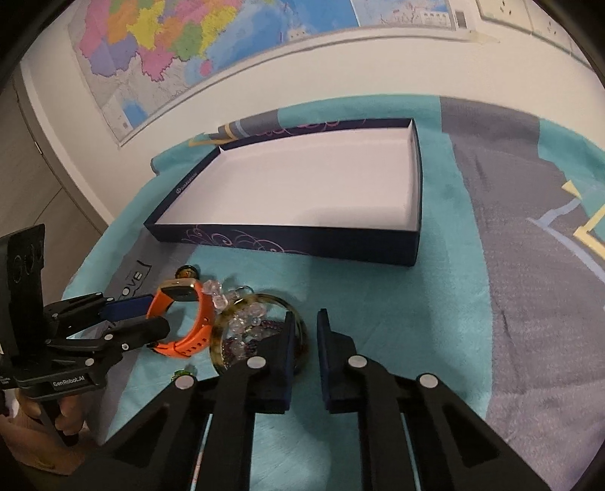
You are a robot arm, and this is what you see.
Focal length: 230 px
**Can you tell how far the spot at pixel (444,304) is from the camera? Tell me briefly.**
Around 11.5 cm.

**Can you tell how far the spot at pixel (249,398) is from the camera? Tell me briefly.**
Around 6.2 cm.

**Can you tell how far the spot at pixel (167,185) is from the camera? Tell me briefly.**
Around 40.4 cm.

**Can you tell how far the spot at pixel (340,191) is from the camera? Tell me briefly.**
Around 20.4 cm.

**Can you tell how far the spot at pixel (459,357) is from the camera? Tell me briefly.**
Around 9.4 cm.

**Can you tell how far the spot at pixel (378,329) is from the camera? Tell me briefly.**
Around 12.1 cm.

